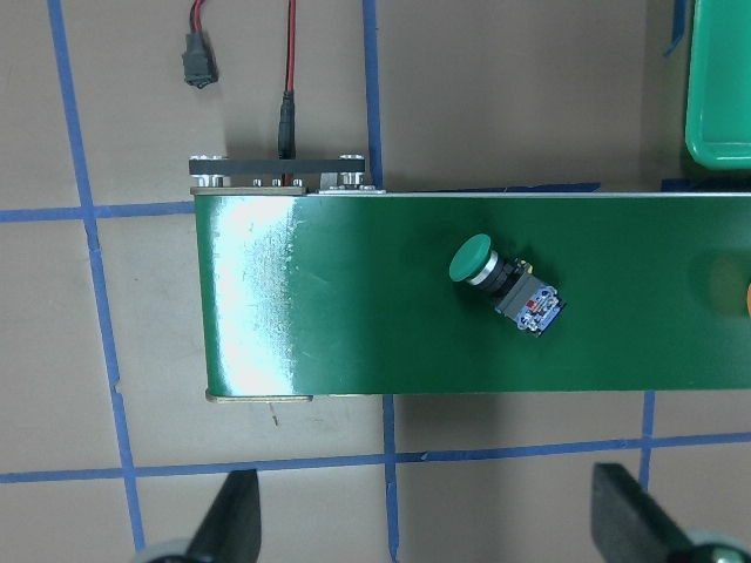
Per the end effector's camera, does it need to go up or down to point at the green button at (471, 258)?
up
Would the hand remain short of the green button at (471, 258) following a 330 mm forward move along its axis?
no
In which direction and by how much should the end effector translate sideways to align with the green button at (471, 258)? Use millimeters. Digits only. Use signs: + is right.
50
